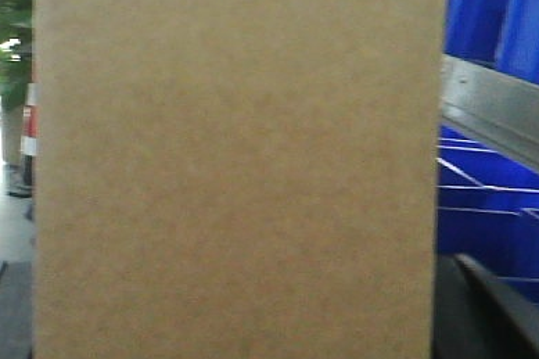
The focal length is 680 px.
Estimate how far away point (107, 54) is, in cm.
8.8
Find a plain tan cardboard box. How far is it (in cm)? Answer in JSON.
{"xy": [241, 154], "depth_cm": 8.3}
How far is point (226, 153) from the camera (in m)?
0.083
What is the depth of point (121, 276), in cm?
8.3
